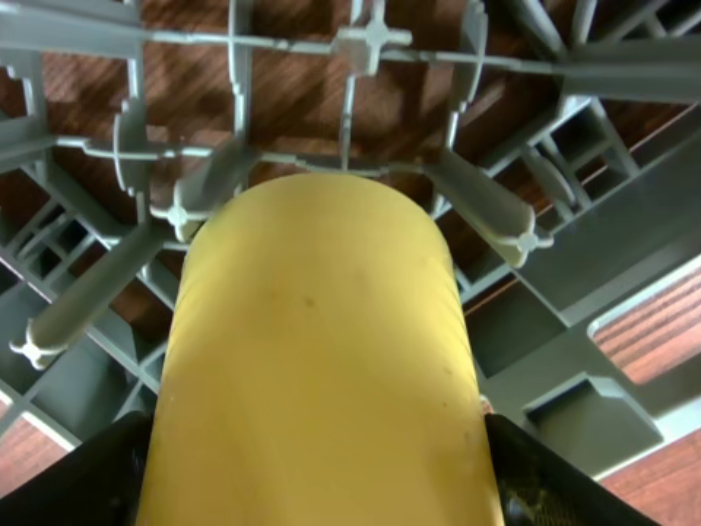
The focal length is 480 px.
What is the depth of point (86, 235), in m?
0.189
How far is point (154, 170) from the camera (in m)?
0.182
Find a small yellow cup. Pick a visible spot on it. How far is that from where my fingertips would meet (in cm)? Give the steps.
Where the fingertips would meet: pixel (312, 435), depth: about 9.5 cm
Small yellow cup: pixel (319, 322), depth: about 8.2 cm
Ahead = object depth - fingertip depth = 8.2 - 9.5 = -1.3 cm
Right of the fingertips: about 0.1 cm
Down from the fingertips: about -2.4 cm
Distance = sqrt(ahead^2 + right^2 + down^2) = sqrt((-1.3)^2 + 0.1^2 + (-2.4)^2) = 2.7 cm
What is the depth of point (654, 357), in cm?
21.8
